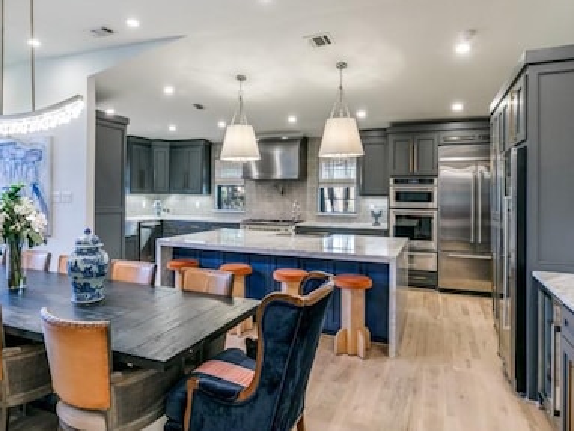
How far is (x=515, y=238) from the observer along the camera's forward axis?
2.82 metres

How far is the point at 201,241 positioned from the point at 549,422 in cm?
334

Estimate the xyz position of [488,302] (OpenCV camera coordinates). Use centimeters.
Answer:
(275, 116, 576)

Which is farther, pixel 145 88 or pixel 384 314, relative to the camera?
pixel 145 88

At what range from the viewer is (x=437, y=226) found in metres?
6.34

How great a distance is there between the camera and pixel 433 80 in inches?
184

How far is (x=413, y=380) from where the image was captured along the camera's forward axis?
131 inches

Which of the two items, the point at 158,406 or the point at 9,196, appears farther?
the point at 9,196

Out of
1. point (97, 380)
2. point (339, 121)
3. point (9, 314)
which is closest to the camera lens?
point (97, 380)

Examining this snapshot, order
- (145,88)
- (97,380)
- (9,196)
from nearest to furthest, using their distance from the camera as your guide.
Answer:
(97,380), (9,196), (145,88)

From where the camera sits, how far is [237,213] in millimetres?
8647

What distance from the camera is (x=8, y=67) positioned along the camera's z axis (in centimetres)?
471

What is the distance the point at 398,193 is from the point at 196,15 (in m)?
4.51

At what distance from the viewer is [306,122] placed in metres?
6.99

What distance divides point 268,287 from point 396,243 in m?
1.47

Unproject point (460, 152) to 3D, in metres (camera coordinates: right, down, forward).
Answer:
(2.57, -0.95, 6.09)

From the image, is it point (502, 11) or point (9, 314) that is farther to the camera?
point (502, 11)

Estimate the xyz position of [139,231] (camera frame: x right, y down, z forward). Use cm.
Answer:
(-290, 28, 795)

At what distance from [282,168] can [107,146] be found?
11.0ft

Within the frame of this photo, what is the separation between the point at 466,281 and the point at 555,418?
12.2ft

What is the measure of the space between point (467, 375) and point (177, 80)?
165 inches

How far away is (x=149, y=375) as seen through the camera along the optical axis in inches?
78.7

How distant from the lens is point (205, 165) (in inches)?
337
